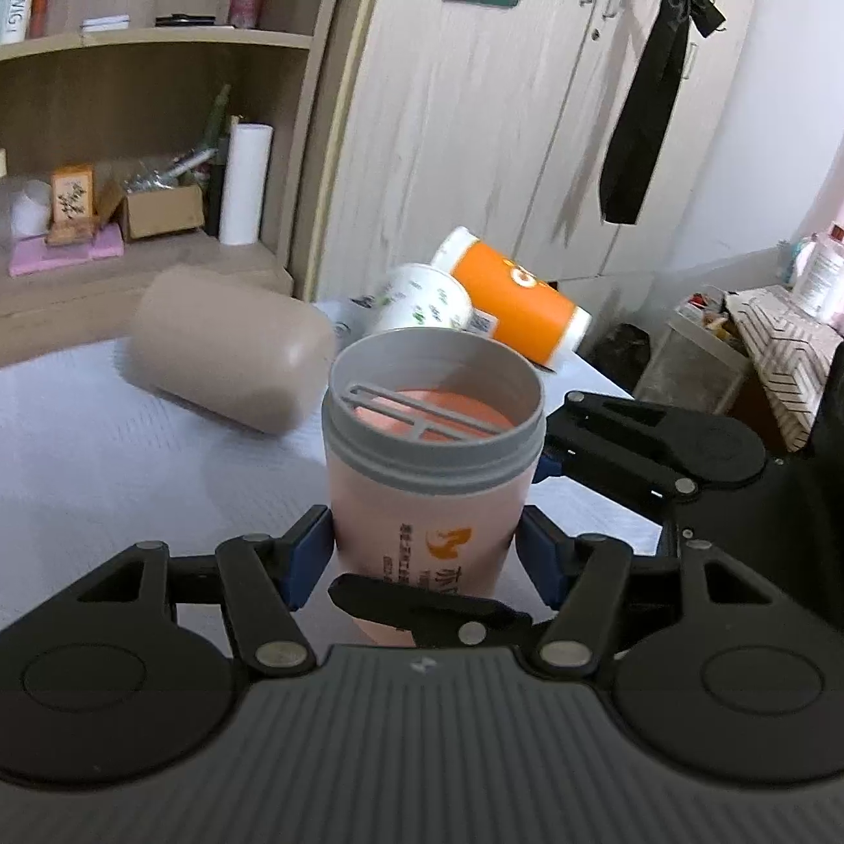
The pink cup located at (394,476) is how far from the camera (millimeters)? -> 105 millimeters or so.
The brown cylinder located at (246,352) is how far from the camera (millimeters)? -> 234 millimeters or so.
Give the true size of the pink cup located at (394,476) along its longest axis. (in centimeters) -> Probably 7.1 centimeters.
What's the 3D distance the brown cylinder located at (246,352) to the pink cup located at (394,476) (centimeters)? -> They're about 15.9 centimeters apart.
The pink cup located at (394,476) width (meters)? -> Something like 0.050 meters.
